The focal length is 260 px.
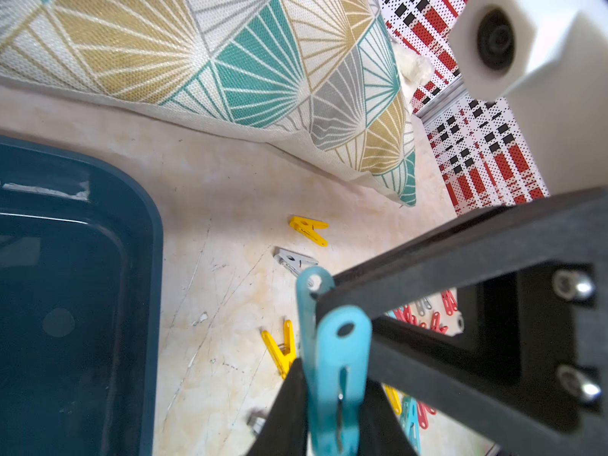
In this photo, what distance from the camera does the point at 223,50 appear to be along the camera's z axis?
0.189m

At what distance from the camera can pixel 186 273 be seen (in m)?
0.240

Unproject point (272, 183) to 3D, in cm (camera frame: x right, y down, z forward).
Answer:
(-3.8, -5.3, 33.2)

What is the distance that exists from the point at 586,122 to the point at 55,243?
291 millimetres

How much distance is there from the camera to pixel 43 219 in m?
0.198

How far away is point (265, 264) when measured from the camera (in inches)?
11.20

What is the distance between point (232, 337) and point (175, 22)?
228 millimetres

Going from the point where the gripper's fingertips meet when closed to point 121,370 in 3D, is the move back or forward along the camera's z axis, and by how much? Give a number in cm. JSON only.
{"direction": "forward", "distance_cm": 9.2}

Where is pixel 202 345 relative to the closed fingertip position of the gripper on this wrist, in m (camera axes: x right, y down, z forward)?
(-0.094, 0.043, 0.130)

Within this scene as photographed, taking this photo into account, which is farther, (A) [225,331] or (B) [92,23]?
(A) [225,331]

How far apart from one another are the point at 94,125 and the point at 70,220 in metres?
0.090

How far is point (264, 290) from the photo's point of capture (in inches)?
10.75

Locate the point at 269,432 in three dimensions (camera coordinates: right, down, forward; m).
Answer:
(-0.008, 0.046, 0.063)

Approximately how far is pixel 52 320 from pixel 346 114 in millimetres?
270

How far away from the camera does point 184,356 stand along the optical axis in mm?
216

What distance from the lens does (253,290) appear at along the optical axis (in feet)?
0.876

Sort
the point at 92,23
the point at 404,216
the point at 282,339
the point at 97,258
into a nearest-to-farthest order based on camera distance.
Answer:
the point at 92,23 → the point at 97,258 → the point at 282,339 → the point at 404,216

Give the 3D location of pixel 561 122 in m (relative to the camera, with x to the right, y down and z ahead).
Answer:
(0.087, -0.033, 0.077)

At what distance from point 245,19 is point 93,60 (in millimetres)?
100

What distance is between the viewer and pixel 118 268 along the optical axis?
21.0 cm

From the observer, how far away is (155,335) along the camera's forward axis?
0.156 m

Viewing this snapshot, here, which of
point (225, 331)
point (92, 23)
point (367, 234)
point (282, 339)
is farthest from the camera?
point (367, 234)

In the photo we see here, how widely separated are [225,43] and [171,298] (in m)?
0.190

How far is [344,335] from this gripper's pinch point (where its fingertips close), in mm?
36

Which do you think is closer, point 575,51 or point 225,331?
point 575,51

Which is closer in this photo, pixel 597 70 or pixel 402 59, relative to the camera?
pixel 597 70

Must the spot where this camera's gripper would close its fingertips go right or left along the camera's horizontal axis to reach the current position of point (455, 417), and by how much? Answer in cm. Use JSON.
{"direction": "right", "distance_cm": 2.9}
